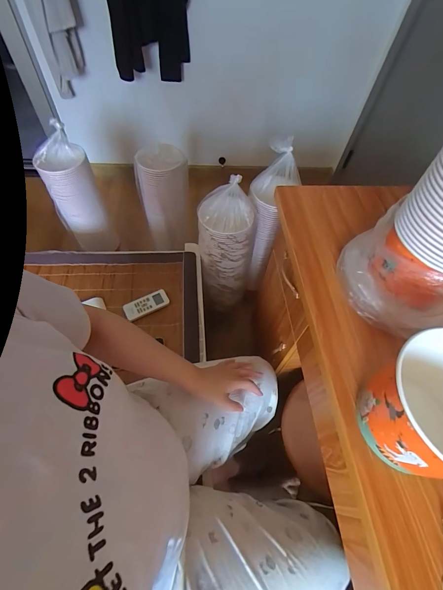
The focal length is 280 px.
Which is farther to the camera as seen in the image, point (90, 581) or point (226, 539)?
point (226, 539)

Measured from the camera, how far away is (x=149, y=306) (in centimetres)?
85.0

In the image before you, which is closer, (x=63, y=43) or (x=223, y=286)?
(x=223, y=286)

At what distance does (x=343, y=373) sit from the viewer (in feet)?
1.459

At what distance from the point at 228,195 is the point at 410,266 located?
54.7cm

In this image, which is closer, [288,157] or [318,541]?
[318,541]

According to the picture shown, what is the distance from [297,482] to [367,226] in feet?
2.781

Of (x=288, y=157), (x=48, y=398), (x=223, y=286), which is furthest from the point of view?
(x=223, y=286)

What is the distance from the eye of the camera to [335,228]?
62.7 cm

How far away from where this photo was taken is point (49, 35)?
1.191 meters

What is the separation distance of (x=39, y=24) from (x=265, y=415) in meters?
1.700

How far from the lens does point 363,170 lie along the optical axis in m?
1.686

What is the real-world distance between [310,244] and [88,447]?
53.2 cm

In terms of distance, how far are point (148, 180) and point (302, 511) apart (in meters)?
1.046

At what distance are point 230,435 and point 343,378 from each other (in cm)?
28.7

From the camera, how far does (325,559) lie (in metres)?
0.493

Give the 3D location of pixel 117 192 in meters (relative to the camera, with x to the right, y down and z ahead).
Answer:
(-0.618, -0.612, 1.694)

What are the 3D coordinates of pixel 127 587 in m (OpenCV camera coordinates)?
(-0.081, 0.250, 0.243)

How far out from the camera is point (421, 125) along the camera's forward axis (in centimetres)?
146.0

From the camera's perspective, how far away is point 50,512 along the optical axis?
8.44 inches

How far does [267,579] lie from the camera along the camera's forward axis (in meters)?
0.454

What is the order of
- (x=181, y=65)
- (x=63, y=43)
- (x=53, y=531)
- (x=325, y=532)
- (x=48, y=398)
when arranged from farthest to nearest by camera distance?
(x=181, y=65)
(x=63, y=43)
(x=325, y=532)
(x=48, y=398)
(x=53, y=531)

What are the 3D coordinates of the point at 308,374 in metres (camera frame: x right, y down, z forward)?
(0.181, 0.166, 0.593)
